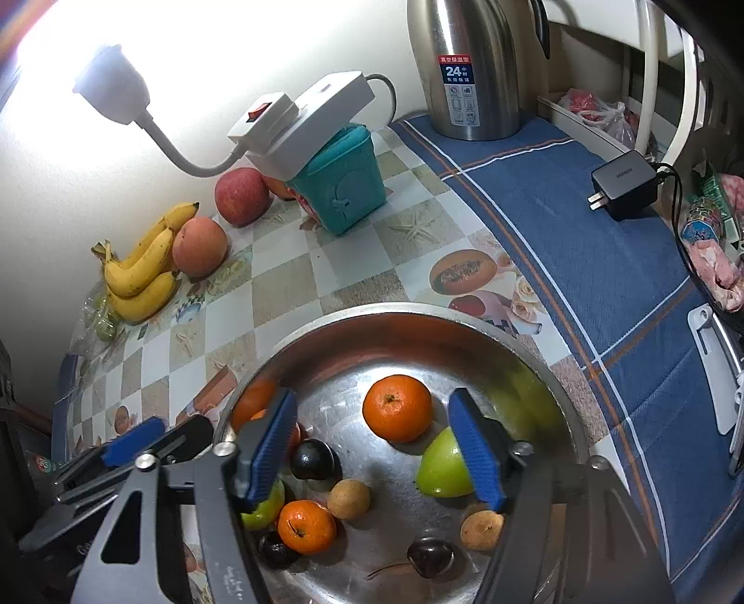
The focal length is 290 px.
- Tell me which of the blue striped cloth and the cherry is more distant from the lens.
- The blue striped cloth
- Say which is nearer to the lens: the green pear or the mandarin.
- The green pear
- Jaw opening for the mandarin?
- About 0.040 m
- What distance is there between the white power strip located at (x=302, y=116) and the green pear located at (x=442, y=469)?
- About 0.243 m
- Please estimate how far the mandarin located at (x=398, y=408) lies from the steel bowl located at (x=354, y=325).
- About 0.062 m
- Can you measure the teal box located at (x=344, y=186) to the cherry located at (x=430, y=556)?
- About 0.272 m
